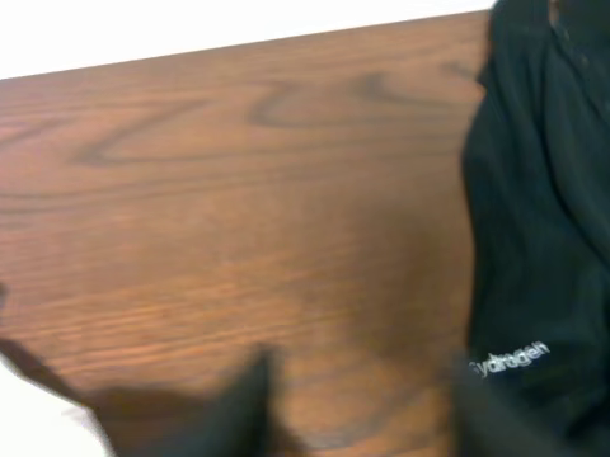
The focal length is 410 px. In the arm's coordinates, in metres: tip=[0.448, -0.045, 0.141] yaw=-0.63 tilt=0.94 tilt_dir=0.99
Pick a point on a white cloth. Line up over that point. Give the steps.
White cloth: at (19, 420)
Spot straight below the gripper: (378, 425)
Gap right in the picture ≈ -0.203 m
Gap up in the picture ≈ 0.000 m
Picture right, in the arm's axes = (cos(yaw), sin(yaw)) = (cos(-0.63), sin(-0.63)) = (0.808, -0.589)
Picture up, in the arm's axes = (-sin(yaw), cos(yaw)) = (0.589, 0.808)
Move = gap right * picture right + gap up * picture up = -0.203 * (0.808, -0.589) + 0.000 * (0.589, 0.808) = (-0.164, 0.120) m
Goal = tip + move = (0.448, -0.045) + (-0.164, 0.120) = (0.284, 0.075) m
Length of the move = sqrt((-0.164)^2 + 0.120^2) = 0.203 m
Already lined up (within 0.02 m)? 0.203 >= 0.02, so no
